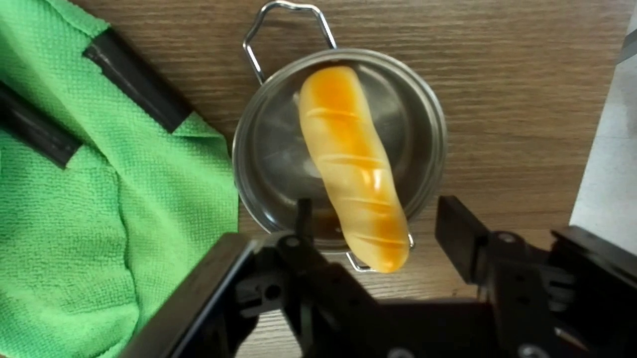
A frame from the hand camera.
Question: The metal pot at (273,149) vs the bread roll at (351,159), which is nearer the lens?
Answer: the bread roll

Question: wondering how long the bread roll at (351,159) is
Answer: 9.7 cm

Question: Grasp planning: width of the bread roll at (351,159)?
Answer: 3.2 cm

